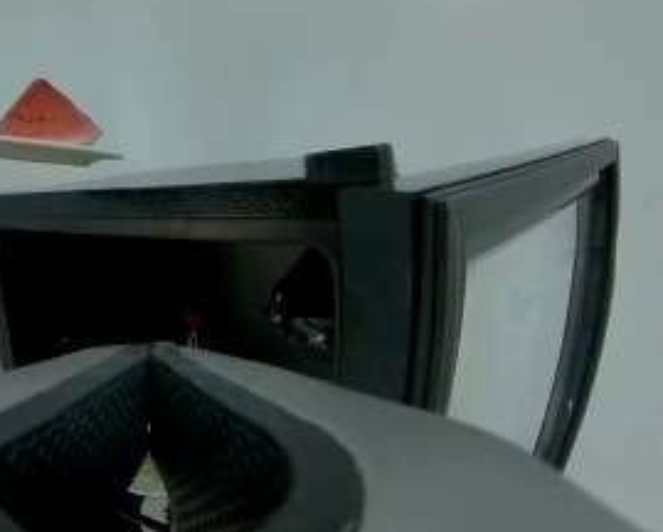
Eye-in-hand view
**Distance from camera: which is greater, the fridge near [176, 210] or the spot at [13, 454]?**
The fridge near [176, 210].

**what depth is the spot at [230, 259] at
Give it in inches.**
21.6 in.

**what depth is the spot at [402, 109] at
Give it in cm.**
55.8 cm.

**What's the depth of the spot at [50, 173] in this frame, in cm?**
58.7 cm.

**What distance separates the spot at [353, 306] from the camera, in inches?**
6.3 in.

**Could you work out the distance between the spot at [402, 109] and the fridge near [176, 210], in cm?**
44.9 cm.

